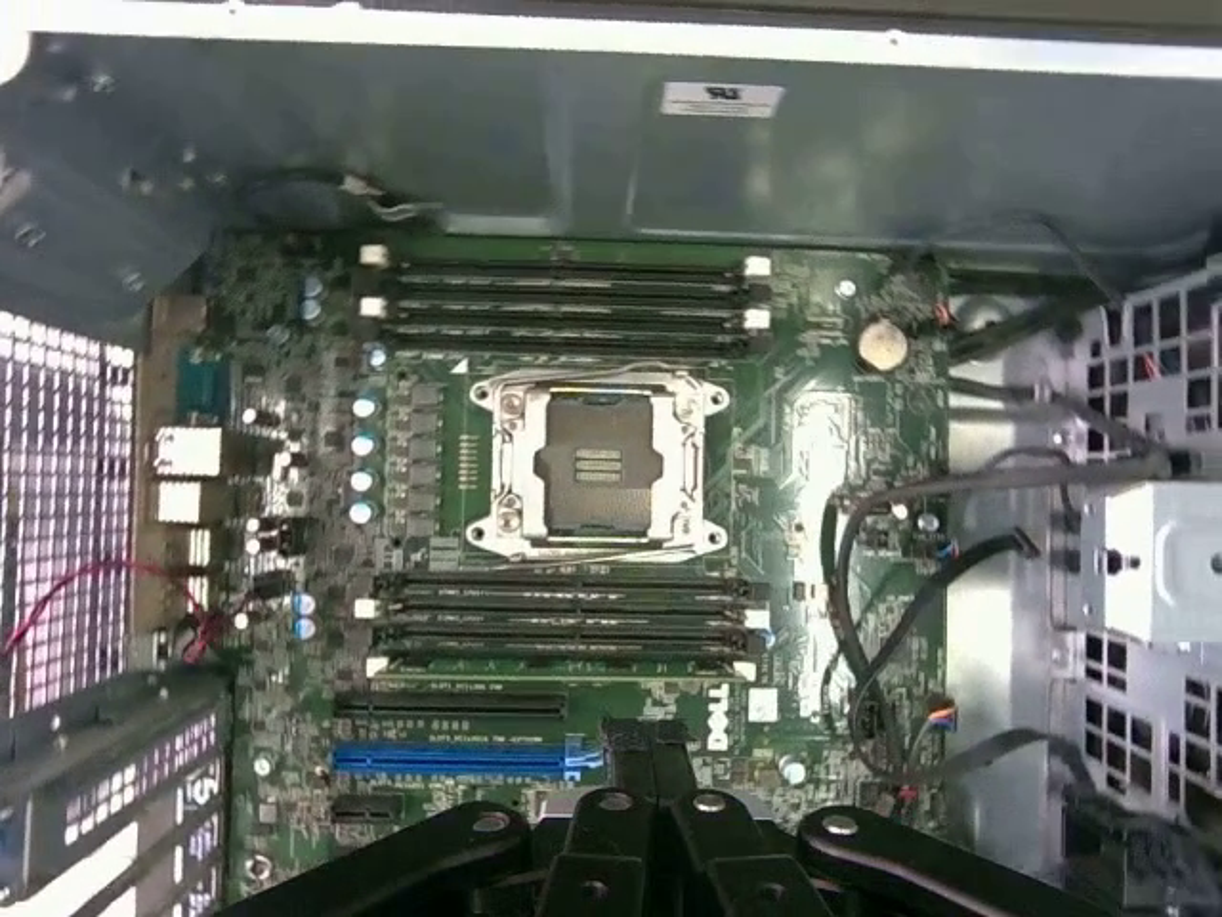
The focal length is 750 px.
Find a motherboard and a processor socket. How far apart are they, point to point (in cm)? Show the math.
Motherboard: at (531, 472), depth ≈ 29.6 cm
Processor socket: at (596, 449), depth ≈ 30.2 cm
Difference in the image plane ≈ 2.7 cm
Depth difference = 30.2 - 29.6 = 0.6 cm
Distance = √(difference in the image plane² + depth difference²) = √(2.7² + 0.6²) = 2.8 cm
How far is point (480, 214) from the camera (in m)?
0.287
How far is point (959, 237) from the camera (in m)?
0.296
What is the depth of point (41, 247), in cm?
19.4
